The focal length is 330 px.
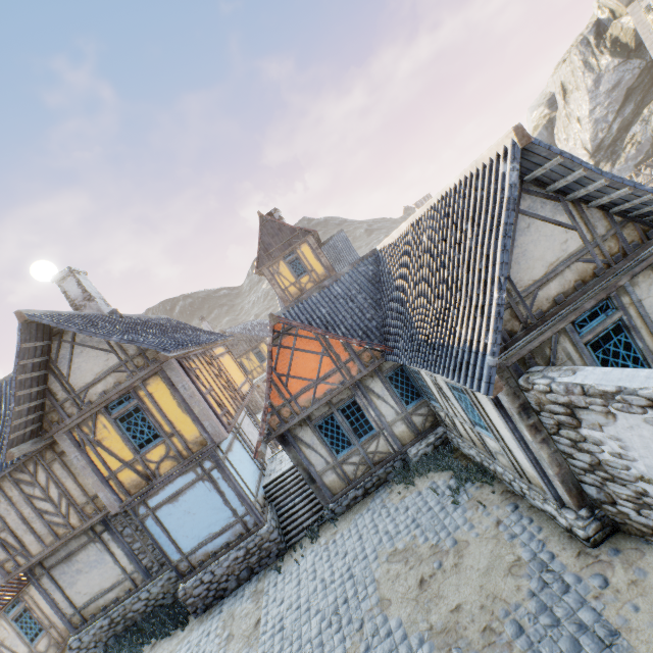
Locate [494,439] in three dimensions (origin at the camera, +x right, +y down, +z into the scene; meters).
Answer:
(3.54, 2.38, 6.89)

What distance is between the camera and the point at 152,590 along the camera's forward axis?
1131 cm

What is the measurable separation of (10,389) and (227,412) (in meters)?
8.04

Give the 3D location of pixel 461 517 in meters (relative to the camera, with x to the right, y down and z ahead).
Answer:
(3.11, 4.39, 7.50)

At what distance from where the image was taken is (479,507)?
7.47 meters

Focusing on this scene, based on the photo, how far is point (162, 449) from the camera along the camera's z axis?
10.1 metres

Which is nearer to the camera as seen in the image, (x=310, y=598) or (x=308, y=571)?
(x=310, y=598)

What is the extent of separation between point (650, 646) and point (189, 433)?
10.3 m

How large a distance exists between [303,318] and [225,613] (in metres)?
9.02

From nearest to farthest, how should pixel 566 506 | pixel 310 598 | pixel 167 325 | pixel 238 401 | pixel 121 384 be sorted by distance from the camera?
pixel 566 506
pixel 310 598
pixel 121 384
pixel 238 401
pixel 167 325

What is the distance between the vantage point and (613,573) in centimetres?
497

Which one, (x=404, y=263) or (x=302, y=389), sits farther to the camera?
(x=302, y=389)

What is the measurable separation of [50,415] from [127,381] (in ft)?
7.77

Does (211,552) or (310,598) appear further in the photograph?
(211,552)

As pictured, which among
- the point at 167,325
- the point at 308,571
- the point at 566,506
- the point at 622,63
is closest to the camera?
the point at 566,506

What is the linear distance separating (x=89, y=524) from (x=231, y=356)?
339 inches

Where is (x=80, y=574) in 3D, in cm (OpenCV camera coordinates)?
(-850, 857, 1126)

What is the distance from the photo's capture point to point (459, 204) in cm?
624

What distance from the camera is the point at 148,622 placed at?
10906 mm

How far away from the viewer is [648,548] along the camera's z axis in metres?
5.00

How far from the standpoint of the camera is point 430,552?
7.18 m

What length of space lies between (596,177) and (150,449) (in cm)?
1237

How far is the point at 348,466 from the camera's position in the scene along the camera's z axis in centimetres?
1041
